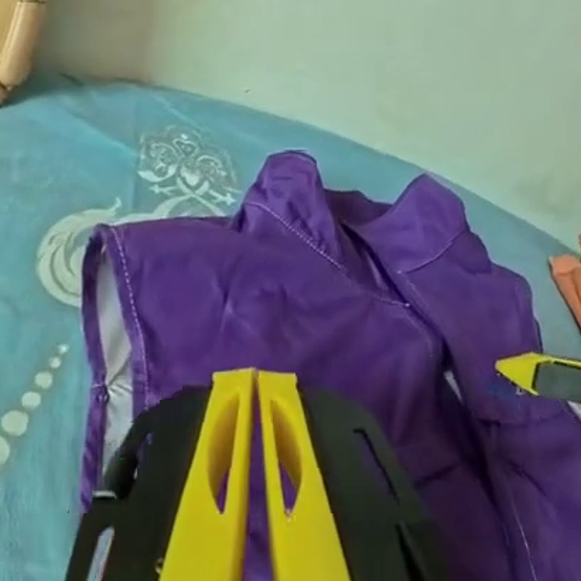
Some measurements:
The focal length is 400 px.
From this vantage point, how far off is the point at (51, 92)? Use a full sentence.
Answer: The depth of the point at (51, 92) is 403 millimeters.
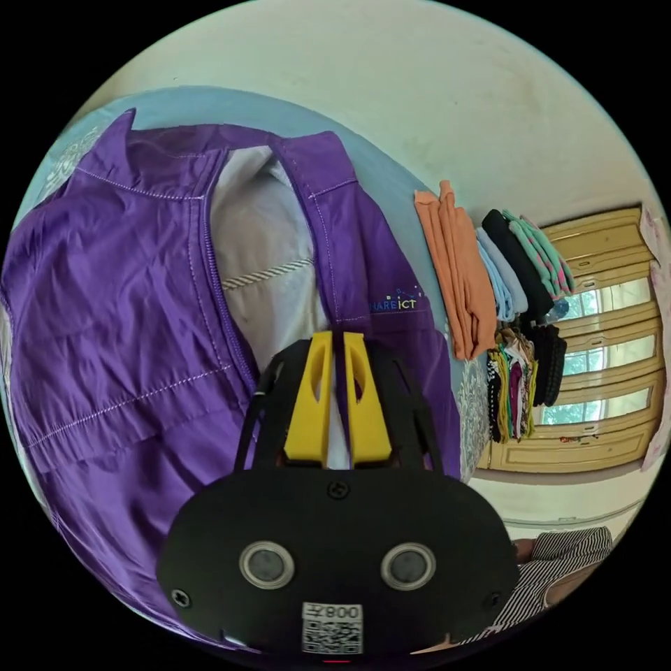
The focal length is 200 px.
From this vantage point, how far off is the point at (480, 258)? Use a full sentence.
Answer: The depth of the point at (480, 258) is 452 millimeters.
